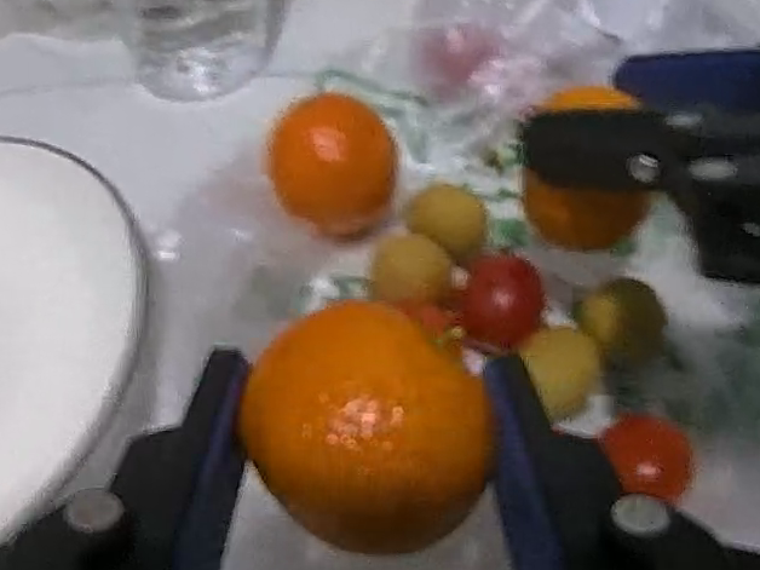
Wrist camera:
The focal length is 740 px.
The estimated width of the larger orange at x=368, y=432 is four centimetres.
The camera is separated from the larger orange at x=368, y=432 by nine centimetres.
